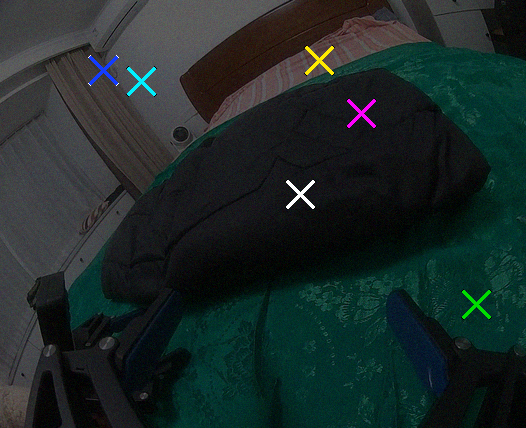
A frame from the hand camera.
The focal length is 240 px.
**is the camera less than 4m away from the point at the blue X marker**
yes

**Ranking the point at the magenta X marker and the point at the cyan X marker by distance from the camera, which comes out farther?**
the point at the cyan X marker

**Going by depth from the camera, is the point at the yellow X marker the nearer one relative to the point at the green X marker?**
no

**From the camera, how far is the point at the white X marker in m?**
0.16m

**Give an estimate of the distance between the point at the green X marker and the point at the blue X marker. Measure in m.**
3.37m

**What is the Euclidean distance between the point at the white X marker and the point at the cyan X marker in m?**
2.87m

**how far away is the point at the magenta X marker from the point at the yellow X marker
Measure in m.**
1.44m

